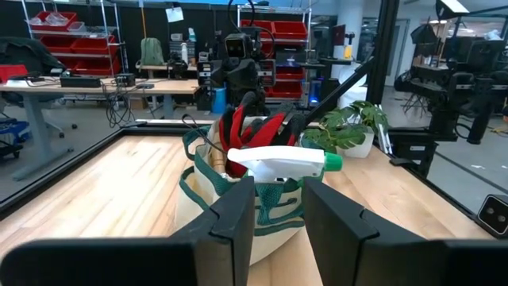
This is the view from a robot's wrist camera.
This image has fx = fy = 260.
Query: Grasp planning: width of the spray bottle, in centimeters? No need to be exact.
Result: 3
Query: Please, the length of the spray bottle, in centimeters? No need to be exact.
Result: 8
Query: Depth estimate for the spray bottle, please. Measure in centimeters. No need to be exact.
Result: 21
